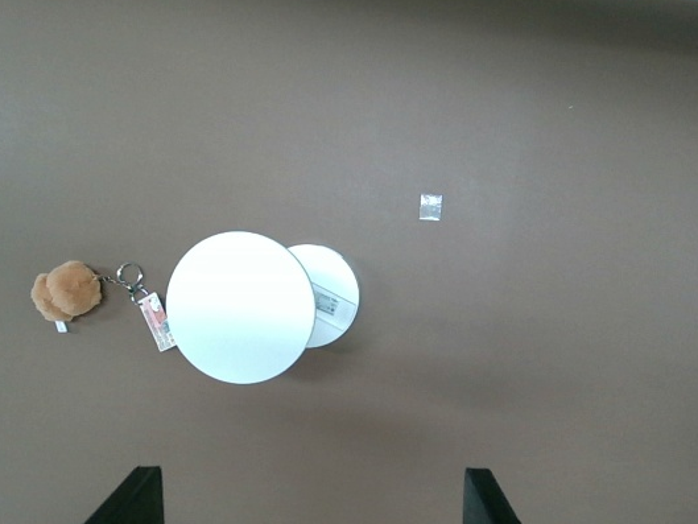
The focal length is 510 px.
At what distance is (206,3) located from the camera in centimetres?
61.1

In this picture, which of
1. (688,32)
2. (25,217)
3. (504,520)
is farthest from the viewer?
(25,217)

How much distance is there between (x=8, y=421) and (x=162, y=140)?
408 millimetres

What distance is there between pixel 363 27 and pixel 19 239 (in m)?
0.491

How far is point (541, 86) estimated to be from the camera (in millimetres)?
592

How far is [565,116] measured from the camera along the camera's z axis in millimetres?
591

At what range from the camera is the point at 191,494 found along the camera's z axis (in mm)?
625

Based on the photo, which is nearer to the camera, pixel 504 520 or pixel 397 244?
pixel 504 520

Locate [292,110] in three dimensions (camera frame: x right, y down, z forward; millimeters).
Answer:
(-66, -177, 608)

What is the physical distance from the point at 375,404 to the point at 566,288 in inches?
10.39

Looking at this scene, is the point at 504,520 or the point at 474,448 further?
the point at 474,448

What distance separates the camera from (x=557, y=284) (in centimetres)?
59.6

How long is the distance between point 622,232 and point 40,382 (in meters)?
0.730

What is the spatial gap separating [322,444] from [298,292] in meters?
0.306

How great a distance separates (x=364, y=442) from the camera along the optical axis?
61.2cm

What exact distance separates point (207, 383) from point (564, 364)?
1.408 feet

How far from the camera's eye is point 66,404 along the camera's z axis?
0.631 meters

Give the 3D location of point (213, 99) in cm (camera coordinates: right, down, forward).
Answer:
(-16.1, -19.1, 61.3)

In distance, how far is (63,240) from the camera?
626 millimetres

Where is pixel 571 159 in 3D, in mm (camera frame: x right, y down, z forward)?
(256, -118, 592)

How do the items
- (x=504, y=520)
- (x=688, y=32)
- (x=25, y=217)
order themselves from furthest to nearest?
(x=25, y=217), (x=688, y=32), (x=504, y=520)

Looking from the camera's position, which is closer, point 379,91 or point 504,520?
point 504,520

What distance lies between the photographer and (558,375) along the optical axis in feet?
1.962
